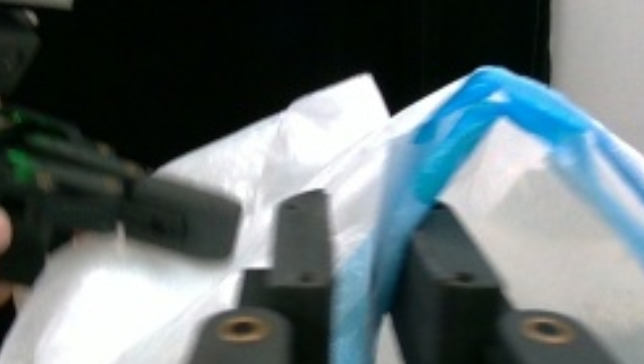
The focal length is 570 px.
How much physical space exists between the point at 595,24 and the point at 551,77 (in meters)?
0.202

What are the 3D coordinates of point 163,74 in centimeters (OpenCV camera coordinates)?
(-33.5, -22.6, 120.9)

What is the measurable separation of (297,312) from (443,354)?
21mm

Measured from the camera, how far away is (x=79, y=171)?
200 mm

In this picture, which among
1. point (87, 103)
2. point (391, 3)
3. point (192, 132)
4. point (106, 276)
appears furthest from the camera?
point (391, 3)

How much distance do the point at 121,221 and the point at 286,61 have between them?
1257 millimetres

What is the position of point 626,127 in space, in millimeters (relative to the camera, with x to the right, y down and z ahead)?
(922, -165, 1742)

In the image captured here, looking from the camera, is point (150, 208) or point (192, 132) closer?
point (150, 208)

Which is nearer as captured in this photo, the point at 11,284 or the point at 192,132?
the point at 11,284

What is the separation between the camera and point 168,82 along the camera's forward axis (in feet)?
4.011

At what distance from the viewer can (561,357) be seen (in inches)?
2.58

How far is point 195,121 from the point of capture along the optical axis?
4.230 feet

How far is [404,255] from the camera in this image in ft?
0.311

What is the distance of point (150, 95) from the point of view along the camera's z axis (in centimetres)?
119.9

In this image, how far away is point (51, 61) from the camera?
1.051 metres

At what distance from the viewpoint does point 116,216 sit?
19.8 cm

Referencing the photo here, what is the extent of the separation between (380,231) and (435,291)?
2.3 centimetres

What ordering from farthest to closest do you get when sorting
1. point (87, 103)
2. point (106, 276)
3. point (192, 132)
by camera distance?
point (192, 132)
point (87, 103)
point (106, 276)

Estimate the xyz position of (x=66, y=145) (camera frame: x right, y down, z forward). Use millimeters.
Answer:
(-99, -14, 220)

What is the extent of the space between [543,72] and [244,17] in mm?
964

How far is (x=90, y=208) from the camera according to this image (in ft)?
0.635

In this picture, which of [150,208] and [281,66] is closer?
[150,208]

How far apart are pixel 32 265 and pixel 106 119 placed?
3.321ft
